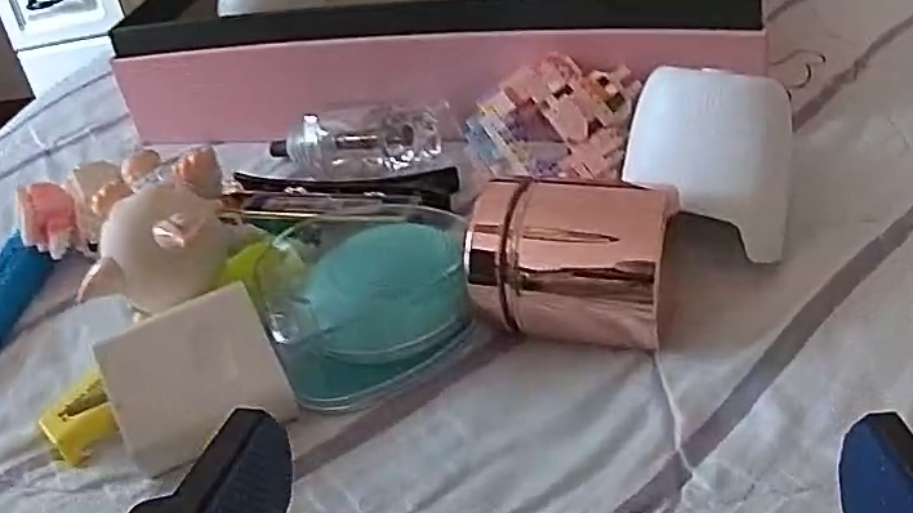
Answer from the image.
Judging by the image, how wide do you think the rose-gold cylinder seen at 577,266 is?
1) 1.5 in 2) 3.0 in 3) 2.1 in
3
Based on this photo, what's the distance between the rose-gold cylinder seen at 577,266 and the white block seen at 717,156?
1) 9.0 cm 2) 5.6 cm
2
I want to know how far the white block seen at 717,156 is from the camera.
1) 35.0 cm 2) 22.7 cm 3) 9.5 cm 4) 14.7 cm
2
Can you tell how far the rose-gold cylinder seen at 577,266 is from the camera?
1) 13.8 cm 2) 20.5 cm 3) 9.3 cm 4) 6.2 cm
2
